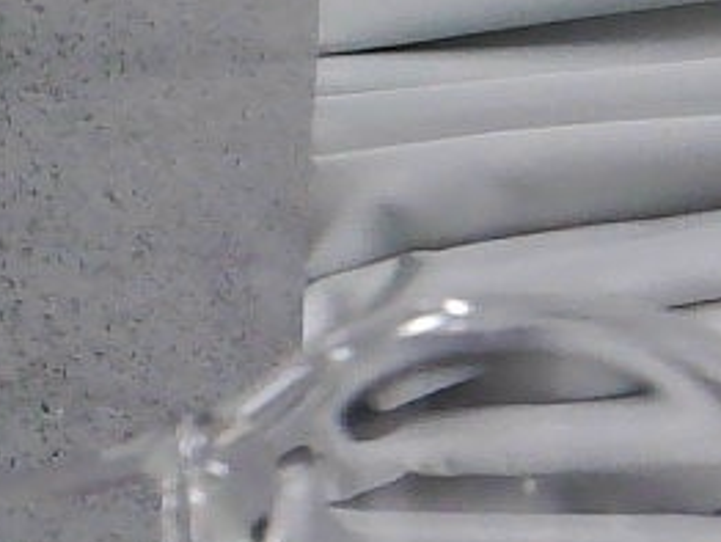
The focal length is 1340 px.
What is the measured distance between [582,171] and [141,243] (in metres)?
0.218

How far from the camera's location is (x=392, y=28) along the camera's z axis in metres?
0.706

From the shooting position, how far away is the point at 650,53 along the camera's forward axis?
0.665m

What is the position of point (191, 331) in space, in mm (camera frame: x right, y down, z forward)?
(-69, 25, 569)

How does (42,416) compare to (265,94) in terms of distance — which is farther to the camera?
(265,94)

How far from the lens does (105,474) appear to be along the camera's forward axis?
50.2 cm

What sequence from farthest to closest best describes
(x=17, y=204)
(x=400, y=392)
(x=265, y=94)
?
(x=265, y=94) > (x=17, y=204) > (x=400, y=392)

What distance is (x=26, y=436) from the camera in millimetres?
459

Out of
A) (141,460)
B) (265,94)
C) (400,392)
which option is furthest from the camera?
(265,94)

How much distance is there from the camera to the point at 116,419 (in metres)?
0.511

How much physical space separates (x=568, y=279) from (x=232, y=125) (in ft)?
0.550

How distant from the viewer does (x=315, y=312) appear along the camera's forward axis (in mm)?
686

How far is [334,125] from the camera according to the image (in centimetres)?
69.8

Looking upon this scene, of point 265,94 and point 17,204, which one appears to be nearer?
point 17,204

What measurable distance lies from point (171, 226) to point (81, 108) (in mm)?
76

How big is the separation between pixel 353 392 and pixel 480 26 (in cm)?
58.6

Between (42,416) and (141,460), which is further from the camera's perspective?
(141,460)

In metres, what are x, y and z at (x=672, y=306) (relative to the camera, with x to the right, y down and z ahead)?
(0.142, 0.016, 0.602)

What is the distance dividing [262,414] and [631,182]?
0.531 m

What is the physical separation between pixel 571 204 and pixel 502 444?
533 millimetres

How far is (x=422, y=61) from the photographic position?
0.702 meters

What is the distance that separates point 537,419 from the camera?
0.421ft

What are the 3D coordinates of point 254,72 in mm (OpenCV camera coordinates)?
(-48, -91, 635)
